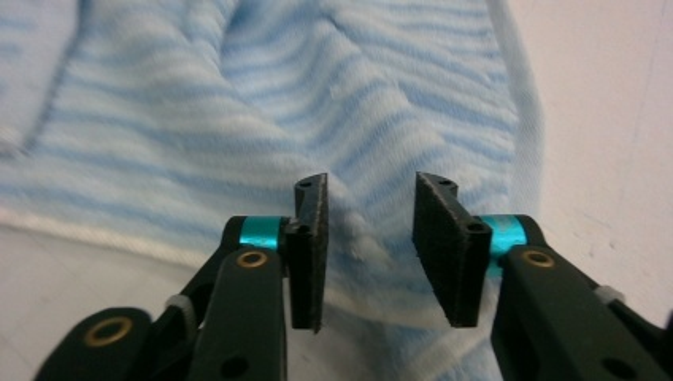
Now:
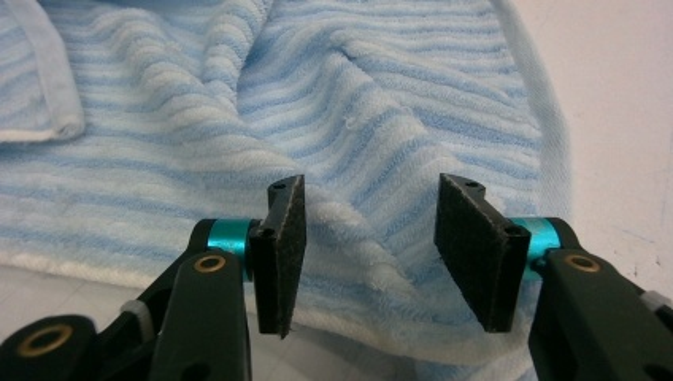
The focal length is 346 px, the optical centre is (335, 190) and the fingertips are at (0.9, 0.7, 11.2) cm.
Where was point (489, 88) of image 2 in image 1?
[473, 70]
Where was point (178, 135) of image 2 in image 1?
[157, 96]
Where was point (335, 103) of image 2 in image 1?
[321, 73]
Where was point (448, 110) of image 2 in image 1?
[432, 88]
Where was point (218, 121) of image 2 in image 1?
[206, 83]
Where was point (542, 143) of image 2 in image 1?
[518, 128]
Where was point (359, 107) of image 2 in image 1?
[345, 78]
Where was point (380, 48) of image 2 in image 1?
[369, 20]
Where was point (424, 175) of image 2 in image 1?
[406, 148]
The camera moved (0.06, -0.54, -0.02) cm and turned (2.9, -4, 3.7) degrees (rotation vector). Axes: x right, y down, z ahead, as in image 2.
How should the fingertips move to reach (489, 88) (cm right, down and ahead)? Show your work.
Same point in image 1: (473, 70)
Lens distortion: small
With the camera's turn undone = (473, 70) rotated by (-2.9, 4, -3.7) degrees = (491, 77)
Parallax in y = 77 - 88 = -11 px
Pixels from centre = 77 - 190 = -113 px
Depth = (focal length · move down - pixels from centre · move ahead) / parallax = (346 · (-0.54) - (-113) · (-0.02)) / (-11) = (-186.84 - 2.26) / (-11) = -189.1 / (-11) = 17.2 cm
Right of the camera = (x - centre x) · depth / focal length = (489 - 335) · 17.2 / 346 = 7.7 cm
Down from the camera = (y - centre y) · depth / focal length = (88 - 190) · 17.2 / 346 = -5.1 cm
From the fingertips = (right, down, depth) - fingertips = (7.7, -5.1, 17.2) - (0.9, 0.7, 11.2) = (6.8, -5.8, 6.0) cm
Between the fingers? no
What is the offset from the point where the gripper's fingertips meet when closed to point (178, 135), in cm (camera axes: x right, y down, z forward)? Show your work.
Same point in image 1: (157, 96)
Lens distortion: small
With the camera's turn undone = (157, 96) rotated by (-2.9, 4, -3.7) degrees = (183, 128)
Parallax in y = 128 - 135 = -7 px, too small to triangulate
Depth ≈ 14.7 cm
Right of the camera = (x - centre x) · depth / focal length = (178 - 335) · 14.7 / 346 = -6.7 cm
Down from the camera = (y - centre y) · depth / focal length = (135 - 190) · 14.7 / 346 = -2.3 cm
From the fingertips = (right, down, depth) - fingertips = (-6.7, -2.3, 14.7) - (0.9, 0.7, 11.2) = (-7.6, -3.0, 3.5) cm
Between the fingers? no
